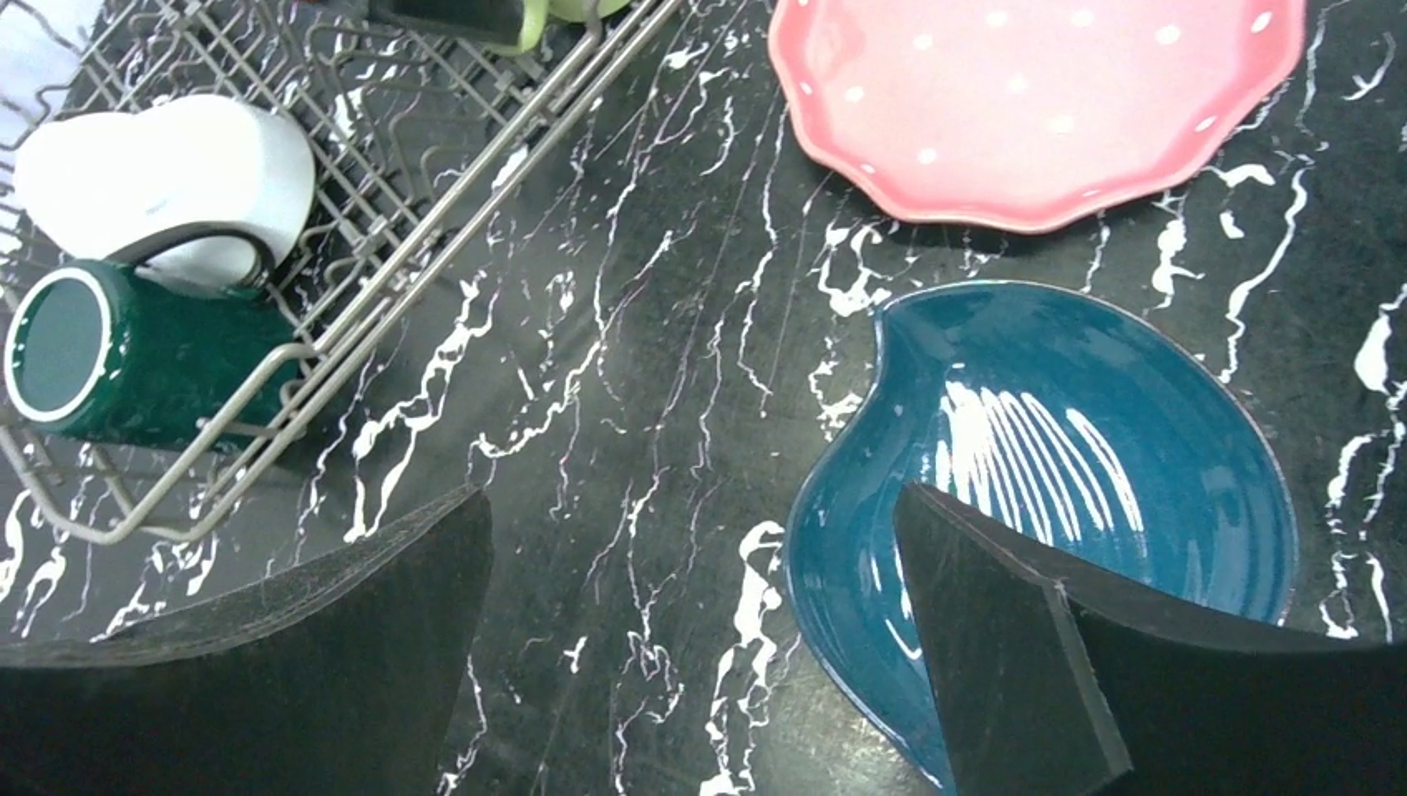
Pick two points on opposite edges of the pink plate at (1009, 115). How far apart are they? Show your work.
Actual size ≈ 16.2 cm
Edge pixels: (792, 116), (1243, 116)
Apparent size = 1243 - 792 = 451 px
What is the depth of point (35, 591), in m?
0.431
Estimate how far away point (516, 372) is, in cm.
35.1
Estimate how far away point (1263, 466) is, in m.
0.224
